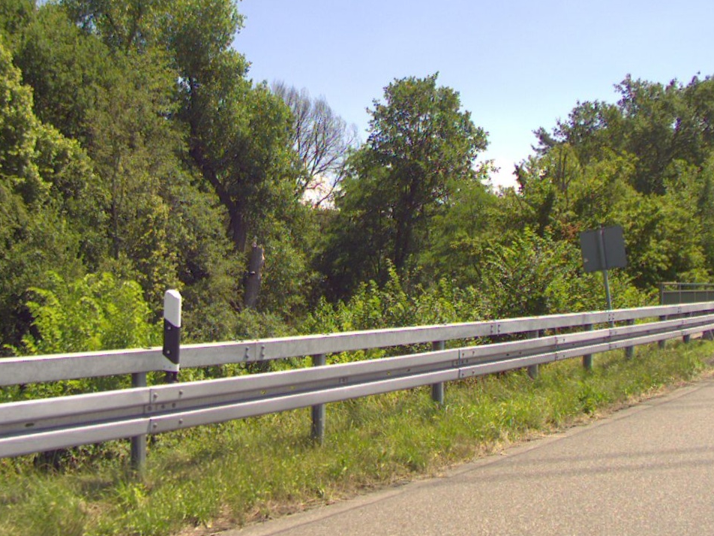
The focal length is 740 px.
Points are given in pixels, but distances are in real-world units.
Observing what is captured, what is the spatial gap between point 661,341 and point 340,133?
52994mm

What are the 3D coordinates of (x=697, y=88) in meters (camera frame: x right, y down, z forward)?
(21.81, -11.38, 54.37)

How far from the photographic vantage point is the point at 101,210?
30702 mm

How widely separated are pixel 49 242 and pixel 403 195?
30.1 metres

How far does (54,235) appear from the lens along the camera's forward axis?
22.6 m

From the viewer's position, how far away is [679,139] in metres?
52.4

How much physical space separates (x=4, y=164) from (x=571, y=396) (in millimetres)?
21787

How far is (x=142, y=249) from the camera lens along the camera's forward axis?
26.6m

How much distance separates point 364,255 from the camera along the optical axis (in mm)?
52903

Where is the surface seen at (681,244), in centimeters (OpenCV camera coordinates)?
(1444, -102, 3761)

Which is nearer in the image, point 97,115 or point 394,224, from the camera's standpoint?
point 97,115

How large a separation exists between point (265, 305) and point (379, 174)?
13.9 meters

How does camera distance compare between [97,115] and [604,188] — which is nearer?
[97,115]

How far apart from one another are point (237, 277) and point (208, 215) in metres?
8.15

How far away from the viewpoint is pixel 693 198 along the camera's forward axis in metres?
43.6

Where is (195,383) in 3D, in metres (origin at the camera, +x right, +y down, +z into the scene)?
(-1.96, 1.35, 8.87)

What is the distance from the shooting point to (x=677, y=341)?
54.0 feet

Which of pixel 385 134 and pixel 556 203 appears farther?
pixel 385 134

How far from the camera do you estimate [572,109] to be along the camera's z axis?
193ft

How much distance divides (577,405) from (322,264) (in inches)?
1775

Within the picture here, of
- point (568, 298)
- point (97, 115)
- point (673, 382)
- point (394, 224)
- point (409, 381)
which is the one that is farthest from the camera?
point (394, 224)

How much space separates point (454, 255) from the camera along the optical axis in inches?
1576

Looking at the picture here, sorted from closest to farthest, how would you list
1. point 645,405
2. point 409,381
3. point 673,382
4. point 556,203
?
point 409,381, point 645,405, point 673,382, point 556,203
